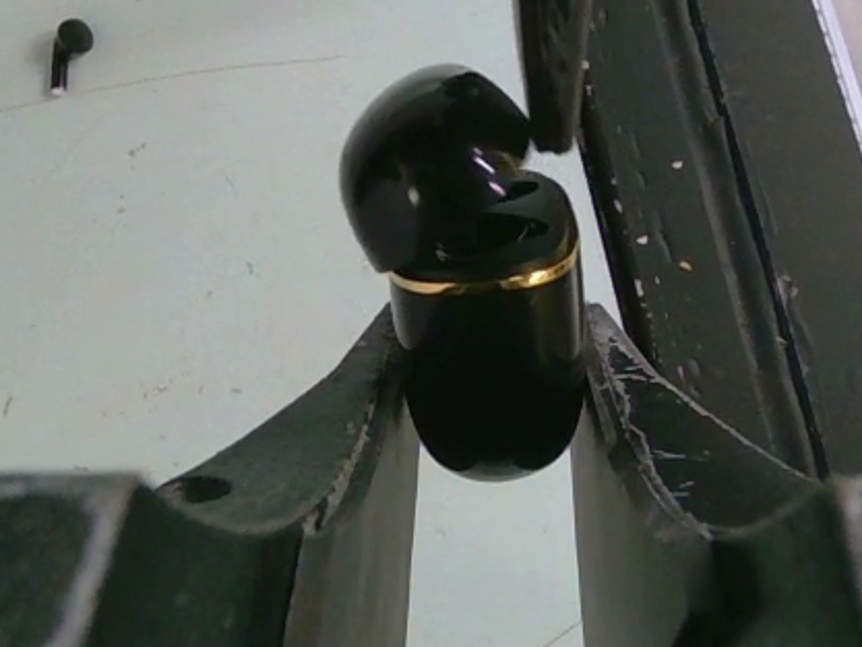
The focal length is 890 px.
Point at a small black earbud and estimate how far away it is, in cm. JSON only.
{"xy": [466, 230], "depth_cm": 9.9}
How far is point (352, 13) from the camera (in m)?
0.395
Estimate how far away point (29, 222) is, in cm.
35.4
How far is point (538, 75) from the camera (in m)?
0.102
